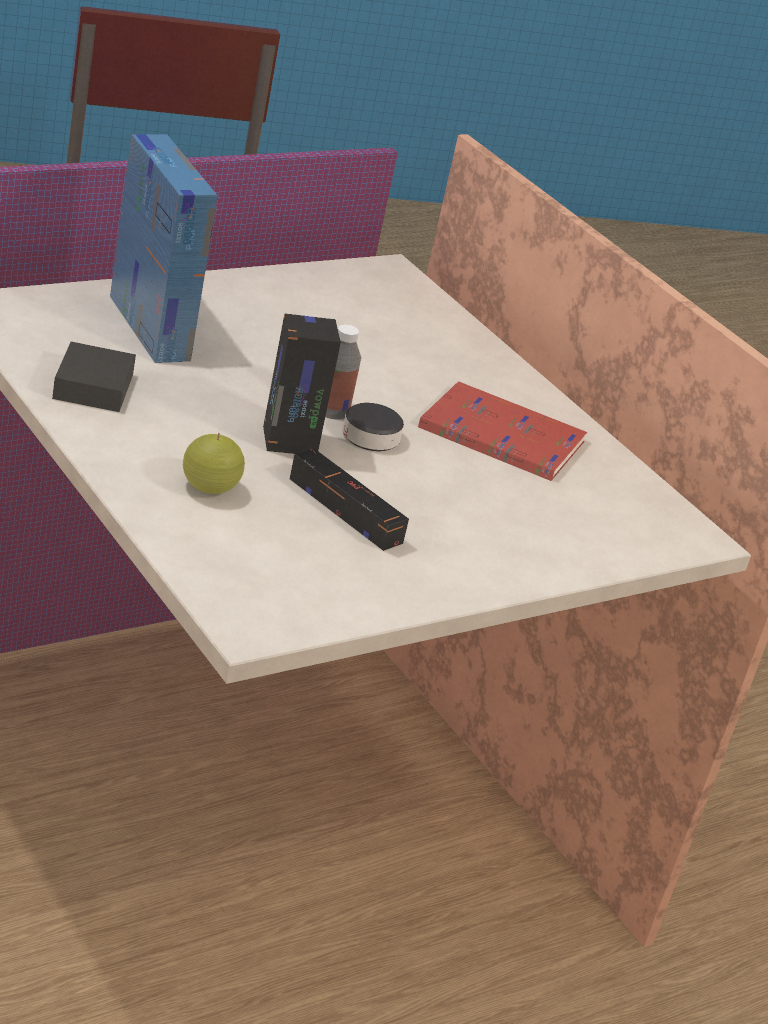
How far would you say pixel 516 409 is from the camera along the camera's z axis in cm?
286.8

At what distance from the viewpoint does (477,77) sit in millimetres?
5409

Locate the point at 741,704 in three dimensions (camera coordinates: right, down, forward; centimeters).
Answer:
(54.1, 29.1, 287.0)

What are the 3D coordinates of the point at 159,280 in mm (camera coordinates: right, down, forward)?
(-326, -336, 2758)

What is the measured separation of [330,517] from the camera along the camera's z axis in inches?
100.16

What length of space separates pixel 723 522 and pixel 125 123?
293.7 cm

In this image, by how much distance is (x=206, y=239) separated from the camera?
272.1cm

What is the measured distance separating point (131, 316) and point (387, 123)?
8.890ft

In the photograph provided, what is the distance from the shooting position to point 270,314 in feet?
9.877

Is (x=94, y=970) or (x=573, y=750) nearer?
(x=94, y=970)

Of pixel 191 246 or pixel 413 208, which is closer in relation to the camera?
pixel 191 246

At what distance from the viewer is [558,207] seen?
120.11 inches

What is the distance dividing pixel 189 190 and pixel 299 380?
327mm

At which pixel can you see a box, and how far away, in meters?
(301,383), 2.602 meters

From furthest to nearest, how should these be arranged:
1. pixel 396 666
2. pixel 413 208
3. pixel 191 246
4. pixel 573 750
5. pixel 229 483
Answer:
pixel 413 208
pixel 396 666
pixel 573 750
pixel 191 246
pixel 229 483

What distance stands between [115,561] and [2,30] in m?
2.150

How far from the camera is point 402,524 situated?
249.8 centimetres

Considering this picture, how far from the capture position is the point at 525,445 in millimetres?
2780
